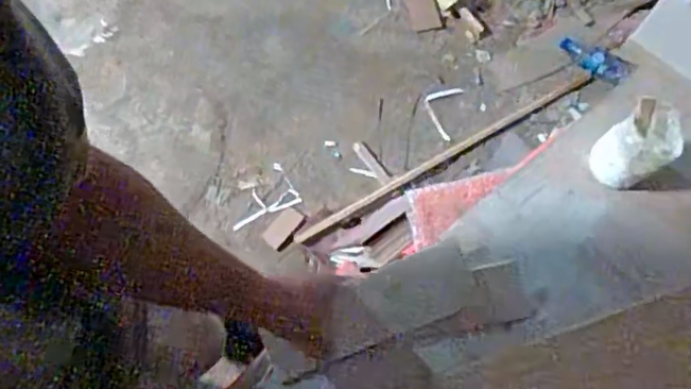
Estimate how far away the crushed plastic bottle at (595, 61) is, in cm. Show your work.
Opposite edges: (559, 46), (629, 74)
Real size ~ 18.9 cm
Size in pixels = sqrt((629 - 559)**2 + (74 - 46)**2) = 75 px
Focal length ~ 630 px
Depth = focal length * real size / size in pixels = 630 * 18.9 / 75 = 158.8 cm
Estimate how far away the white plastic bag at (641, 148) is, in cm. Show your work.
Opposite edges: (676, 110), (602, 184)
Real size ~ 11.7 cm
Size in pixels = sqrt((676 - 602)**2 + (184 - 110)**2) = 105 px
Depth = focal length * real size / size in pixels = 630 * 11.7 / 105 = 70.2 cm
